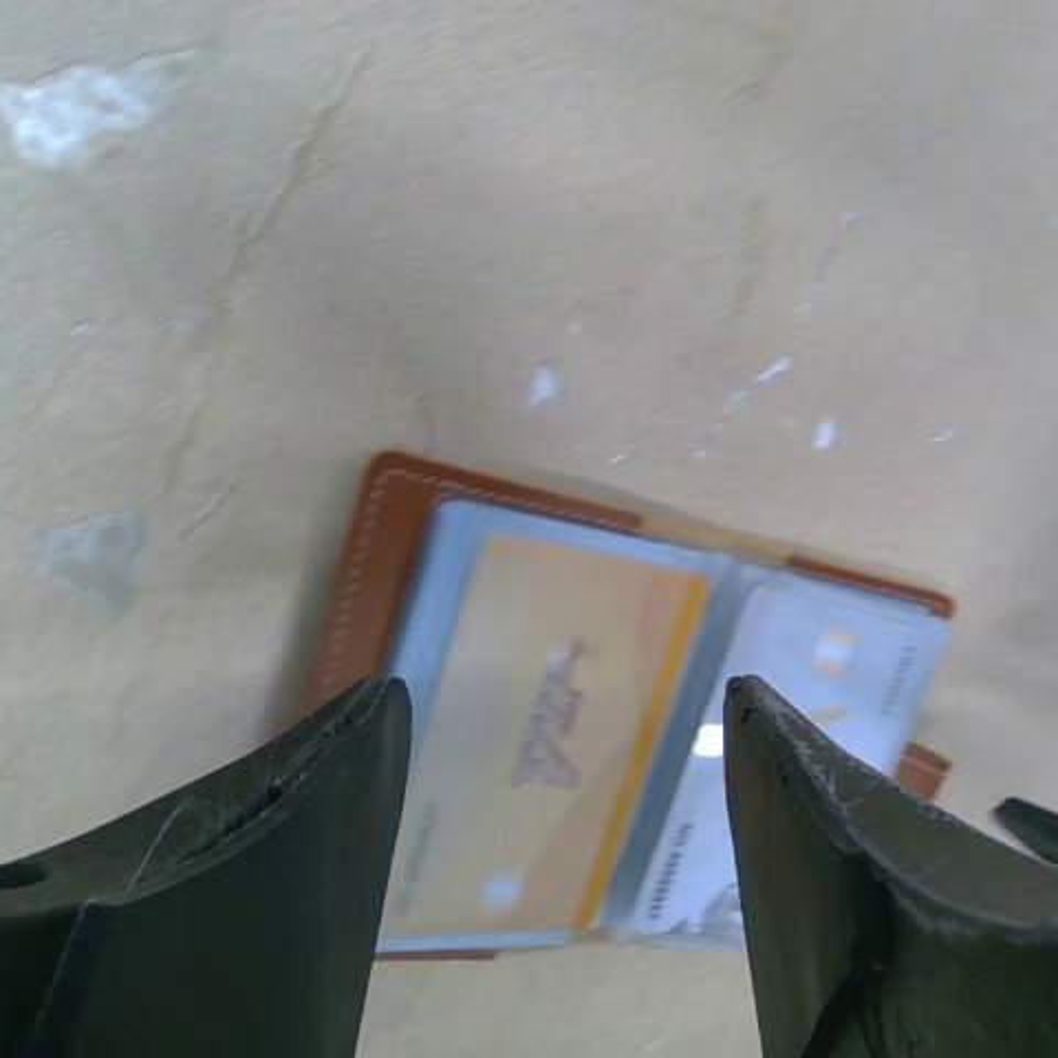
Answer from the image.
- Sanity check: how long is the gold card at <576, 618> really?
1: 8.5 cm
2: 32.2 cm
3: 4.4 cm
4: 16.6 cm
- 1: 8.5 cm
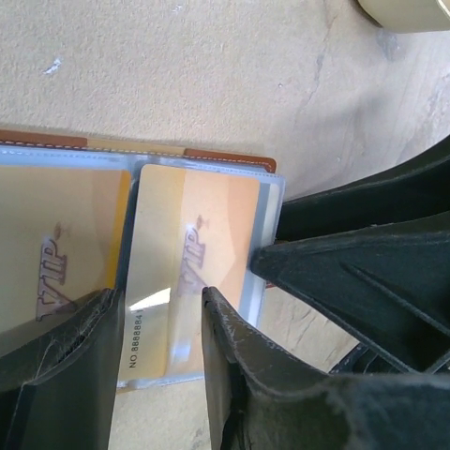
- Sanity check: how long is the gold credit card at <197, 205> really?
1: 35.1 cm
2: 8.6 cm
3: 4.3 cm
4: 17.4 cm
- 2: 8.6 cm
